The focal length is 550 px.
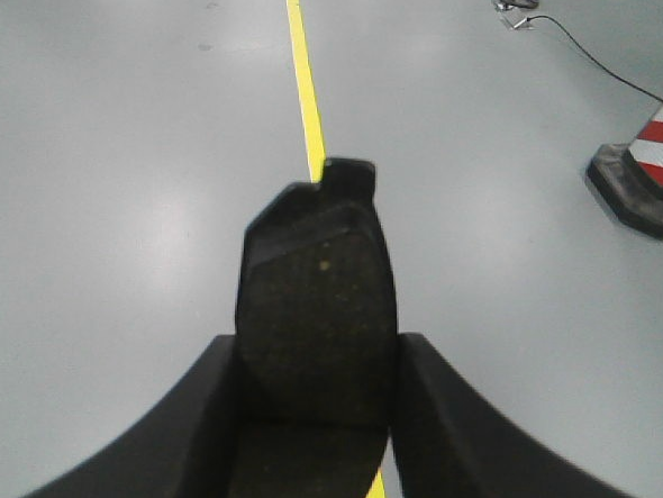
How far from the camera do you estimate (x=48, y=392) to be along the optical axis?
1.130m

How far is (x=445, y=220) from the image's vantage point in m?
1.567

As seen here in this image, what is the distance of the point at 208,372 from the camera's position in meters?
0.109

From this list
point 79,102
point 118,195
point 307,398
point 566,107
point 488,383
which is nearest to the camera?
point 307,398

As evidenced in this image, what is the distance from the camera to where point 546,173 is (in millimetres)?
1742

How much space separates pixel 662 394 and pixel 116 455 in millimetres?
1418

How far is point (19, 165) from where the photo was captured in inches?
61.89

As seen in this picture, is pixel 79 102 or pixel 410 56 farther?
pixel 410 56

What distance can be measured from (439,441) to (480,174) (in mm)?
1704

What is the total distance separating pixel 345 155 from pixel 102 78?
910mm

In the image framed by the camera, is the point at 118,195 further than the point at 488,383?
Yes

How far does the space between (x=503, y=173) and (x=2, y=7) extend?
2039 mm

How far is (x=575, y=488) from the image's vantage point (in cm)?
7.4

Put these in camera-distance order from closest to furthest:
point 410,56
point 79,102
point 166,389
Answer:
point 166,389 → point 79,102 → point 410,56

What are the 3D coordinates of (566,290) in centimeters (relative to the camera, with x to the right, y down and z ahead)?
(59.3, 10.4, 142.9)

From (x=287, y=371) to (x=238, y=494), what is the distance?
3.0cm

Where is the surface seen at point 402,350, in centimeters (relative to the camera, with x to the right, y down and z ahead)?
(1.5, 2.1, 11.7)

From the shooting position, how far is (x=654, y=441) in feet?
3.849

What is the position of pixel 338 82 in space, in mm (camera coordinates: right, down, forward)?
(26, -604, 2005)

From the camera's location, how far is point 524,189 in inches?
66.42

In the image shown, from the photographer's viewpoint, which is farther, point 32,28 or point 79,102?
point 32,28

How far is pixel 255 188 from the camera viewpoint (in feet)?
5.215

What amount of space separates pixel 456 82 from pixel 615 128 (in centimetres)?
56.5
